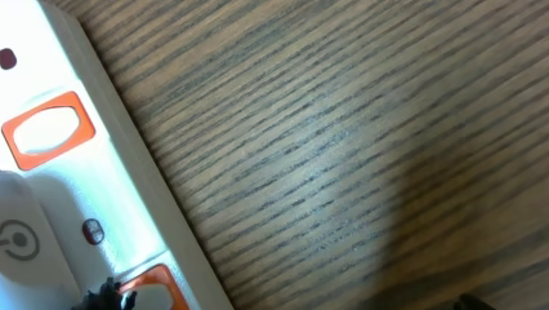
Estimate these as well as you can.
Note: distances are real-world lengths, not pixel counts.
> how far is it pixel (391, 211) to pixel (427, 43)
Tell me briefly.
About 2 in, straight-line.
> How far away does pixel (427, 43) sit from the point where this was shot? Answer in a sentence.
The depth is 5 in.
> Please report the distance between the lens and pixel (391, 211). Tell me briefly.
Estimated at 5 in.
